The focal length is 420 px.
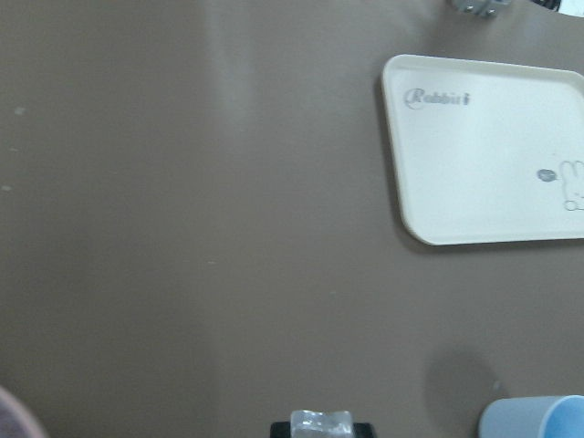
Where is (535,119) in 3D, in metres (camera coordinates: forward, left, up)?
(0.518, -0.297, 0.125)

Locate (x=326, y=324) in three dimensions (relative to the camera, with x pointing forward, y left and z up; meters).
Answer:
(0.377, -0.030, -0.091)

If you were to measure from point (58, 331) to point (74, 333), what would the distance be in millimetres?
11

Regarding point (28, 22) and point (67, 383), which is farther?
point (28, 22)

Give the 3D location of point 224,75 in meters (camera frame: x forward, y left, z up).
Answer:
(0.422, 0.067, 0.146)

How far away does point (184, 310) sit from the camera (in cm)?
34.9

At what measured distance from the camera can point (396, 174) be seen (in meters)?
0.439

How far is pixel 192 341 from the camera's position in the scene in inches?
13.55

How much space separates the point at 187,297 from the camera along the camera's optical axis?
352 mm

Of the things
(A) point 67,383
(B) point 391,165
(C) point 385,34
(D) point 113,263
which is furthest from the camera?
(C) point 385,34

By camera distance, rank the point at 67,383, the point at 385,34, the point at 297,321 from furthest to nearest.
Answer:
the point at 385,34, the point at 297,321, the point at 67,383

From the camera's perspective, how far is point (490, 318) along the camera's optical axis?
423 mm

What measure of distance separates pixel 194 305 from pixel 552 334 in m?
0.363

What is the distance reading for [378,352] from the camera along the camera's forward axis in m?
0.382

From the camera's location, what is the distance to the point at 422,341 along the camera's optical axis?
0.396 m

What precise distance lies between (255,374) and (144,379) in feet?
0.283

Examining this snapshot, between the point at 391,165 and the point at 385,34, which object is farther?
the point at 385,34

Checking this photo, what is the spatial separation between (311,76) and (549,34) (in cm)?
36.5

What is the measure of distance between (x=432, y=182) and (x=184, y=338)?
29.3 centimetres

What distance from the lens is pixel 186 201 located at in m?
0.376

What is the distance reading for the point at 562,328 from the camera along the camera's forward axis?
442 millimetres

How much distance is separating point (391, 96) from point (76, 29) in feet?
1.053
